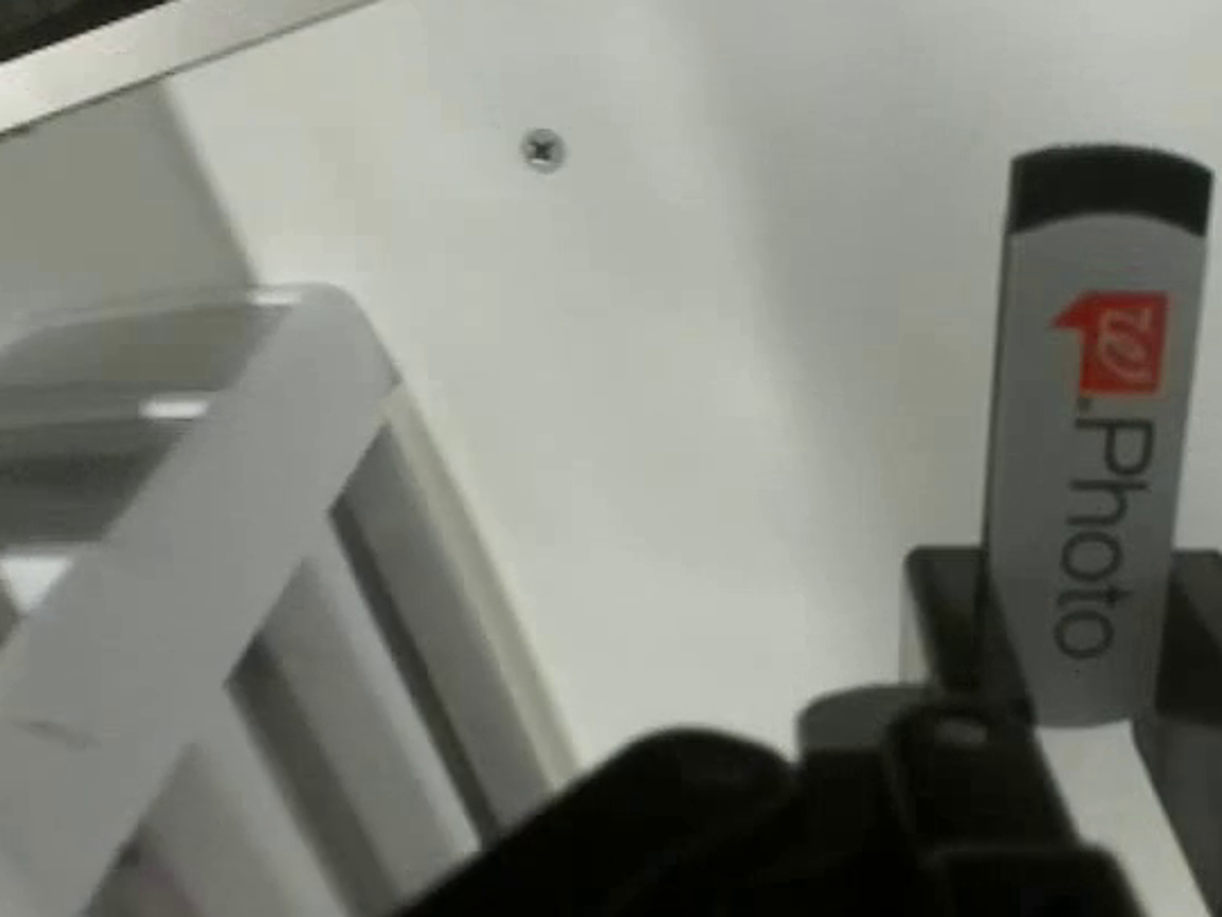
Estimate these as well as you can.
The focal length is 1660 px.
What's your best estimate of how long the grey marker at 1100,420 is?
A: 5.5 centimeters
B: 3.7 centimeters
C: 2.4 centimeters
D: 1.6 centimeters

A

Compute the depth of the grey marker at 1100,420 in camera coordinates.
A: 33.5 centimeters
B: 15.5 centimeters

B

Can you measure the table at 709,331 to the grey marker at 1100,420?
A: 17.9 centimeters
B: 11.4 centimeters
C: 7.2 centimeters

A

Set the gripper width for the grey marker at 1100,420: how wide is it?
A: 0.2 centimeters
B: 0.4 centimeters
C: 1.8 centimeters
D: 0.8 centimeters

C

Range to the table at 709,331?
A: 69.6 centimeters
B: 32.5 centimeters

B

